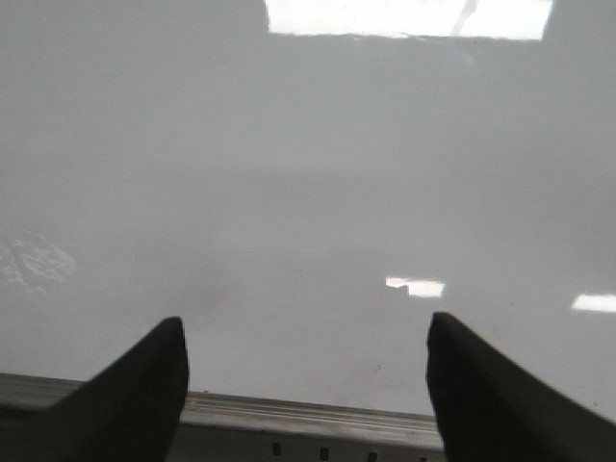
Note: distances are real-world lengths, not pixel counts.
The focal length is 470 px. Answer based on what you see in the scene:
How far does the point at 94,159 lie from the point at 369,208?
0.174 meters

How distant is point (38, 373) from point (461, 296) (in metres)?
0.265

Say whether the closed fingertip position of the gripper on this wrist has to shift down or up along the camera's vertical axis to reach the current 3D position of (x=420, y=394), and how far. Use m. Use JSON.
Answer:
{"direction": "down", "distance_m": 0.072}

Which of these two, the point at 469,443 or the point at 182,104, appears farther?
the point at 182,104

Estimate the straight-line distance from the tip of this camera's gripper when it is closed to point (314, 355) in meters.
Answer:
0.177

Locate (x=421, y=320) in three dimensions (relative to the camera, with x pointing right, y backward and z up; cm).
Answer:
(6.6, -28.4, -5.9)

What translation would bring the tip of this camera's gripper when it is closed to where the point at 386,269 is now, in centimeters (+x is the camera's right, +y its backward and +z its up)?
(4.4, -16.8, 0.2)

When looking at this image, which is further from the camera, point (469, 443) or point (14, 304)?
point (14, 304)

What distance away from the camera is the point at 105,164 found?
29.6 centimetres

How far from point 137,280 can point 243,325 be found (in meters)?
0.072

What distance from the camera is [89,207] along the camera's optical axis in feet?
0.974

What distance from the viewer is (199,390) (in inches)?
11.47

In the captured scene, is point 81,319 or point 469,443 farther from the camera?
point 81,319

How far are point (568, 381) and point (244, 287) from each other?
199 mm

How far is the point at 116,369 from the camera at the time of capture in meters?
0.087

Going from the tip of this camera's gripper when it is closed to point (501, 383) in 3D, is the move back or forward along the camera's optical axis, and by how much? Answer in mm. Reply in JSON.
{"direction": "back", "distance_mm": 35}

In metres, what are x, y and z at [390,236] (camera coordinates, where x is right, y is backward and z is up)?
(0.047, -0.285, -0.009)

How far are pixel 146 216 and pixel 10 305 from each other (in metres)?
0.104

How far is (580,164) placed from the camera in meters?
0.278

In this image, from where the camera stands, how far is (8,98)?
0.301 metres

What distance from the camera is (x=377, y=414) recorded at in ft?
0.935

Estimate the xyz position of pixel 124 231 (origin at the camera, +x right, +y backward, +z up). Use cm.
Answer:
(-11.7, -29.5, -0.7)

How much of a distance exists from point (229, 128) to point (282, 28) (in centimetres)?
6.9

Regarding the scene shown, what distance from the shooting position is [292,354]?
0.288 m

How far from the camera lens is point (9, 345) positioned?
11.76 inches
